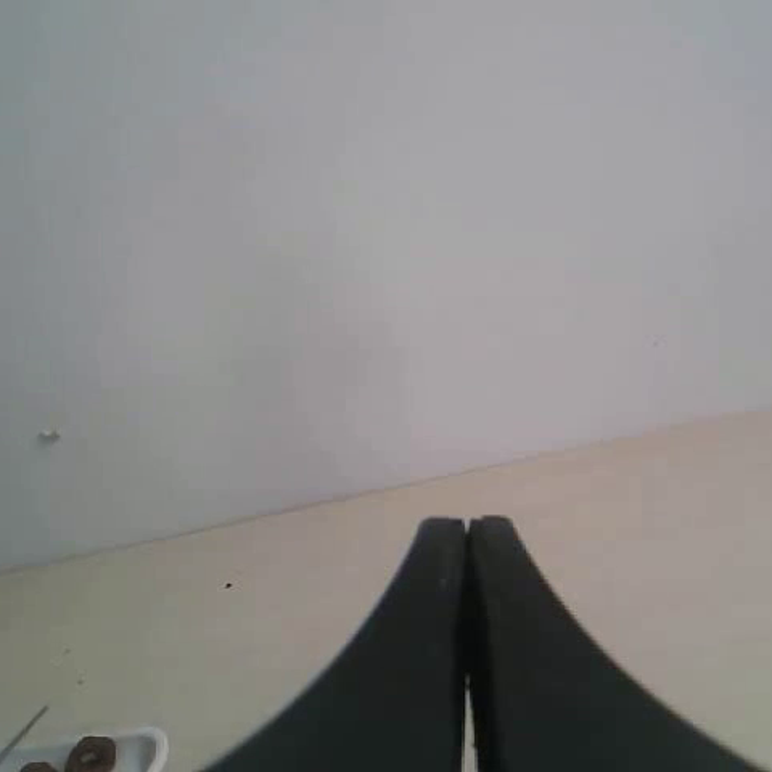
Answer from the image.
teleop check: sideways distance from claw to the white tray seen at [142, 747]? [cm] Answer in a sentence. The left/right displacement of the white tray relative to the tool tip is 17.8 cm to the left.
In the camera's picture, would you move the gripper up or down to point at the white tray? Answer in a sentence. For the jaws to point directly at the white tray, the camera frame direction is down.
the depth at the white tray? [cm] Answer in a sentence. In camera coordinates, the white tray has a depth of 45.4 cm.
